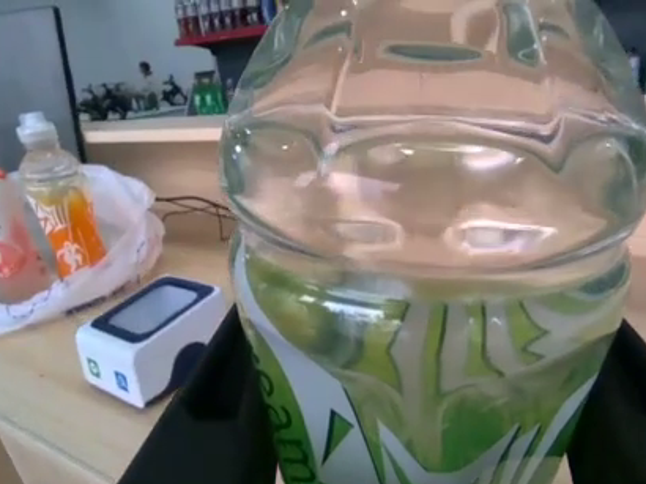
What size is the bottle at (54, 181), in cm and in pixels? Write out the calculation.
True size ~ 19.0 cm
Endpoints: (28, 113), (87, 266)
Size in the image = sqrt((87 - 28)**2 + (266 - 113)**2) = 164 px
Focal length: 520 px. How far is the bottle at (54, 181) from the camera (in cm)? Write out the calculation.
Distance from the camera = focal length * true size / size in the image = 520 * 19.0 / 164 = 60.2 cm
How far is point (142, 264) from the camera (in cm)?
68.1
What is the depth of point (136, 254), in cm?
67.2
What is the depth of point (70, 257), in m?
0.646
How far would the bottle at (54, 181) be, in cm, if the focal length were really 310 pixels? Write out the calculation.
Distance from the camera = focal length * true size / size in the image = 310 * 19.0 / 164 = 35.9 cm
